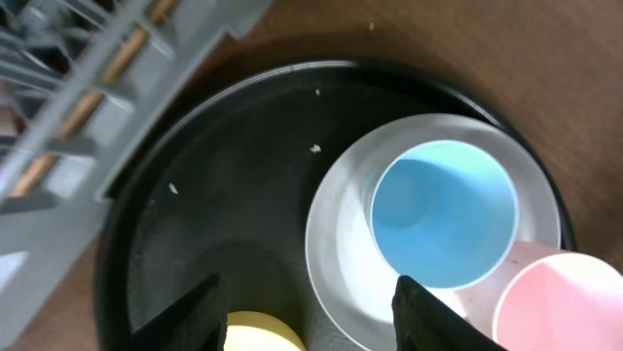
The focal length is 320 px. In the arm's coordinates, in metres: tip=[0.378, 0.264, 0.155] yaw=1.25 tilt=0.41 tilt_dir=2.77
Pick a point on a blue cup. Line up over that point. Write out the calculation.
Blue cup: at (429, 176)
Going straight down, the gripper lands at: (305, 220)
Offset right in the picture ≈ 0.094 m
Offset up in the picture ≈ 0.031 m
Picture right, in the arm's axes = (cos(yaw), sin(yaw)) = (cos(1.25), sin(1.25)) = (0.315, 0.949)
Picture up, in the arm's axes = (-sin(yaw), cos(yaw)) = (-0.949, 0.315)
Move = offset right × picture right + offset up × picture up = 0.094 × (0.315, 0.949) + 0.031 × (-0.949, 0.315) = (0.000, 0.099) m
Target = tip + move = (0.378, 0.264) + (0.000, 0.099) = (0.378, 0.363) m
Length of the move = √(0.000² + 0.099²) = 0.099 m
Lined up before the move (within 0.02 m)? 0.099 ≥ 0.02, so no
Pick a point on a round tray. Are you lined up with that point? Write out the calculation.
Round tray: at (208, 214)
Going straight down, the gripper lands at: (305, 220)
Offset right in the picture ≈ -0.076 m
Offset up in the picture ≈ 0.000 m
Picture right, in the arm's axes = (cos(yaw), sin(yaw)) = (cos(1.25), sin(1.25)) = (0.315, 0.949)
Picture up, in the arm's axes = (-sin(yaw), cos(yaw)) = (-0.949, 0.315)
Move = offset right × picture right + offset up × picture up = -0.076 × (0.315, 0.949) + 0.000 × (-0.949, 0.315) = (-0.024, -0.072) m
Target = tip + move = (0.378, 0.264) + (-0.024, -0.072) = (0.354, 0.192) m
Length of the move = √((-0.024)² + (-0.072)²) = 0.076 m
Lined up (within 0.02 m)? 0.076 ≥ 0.02, so no
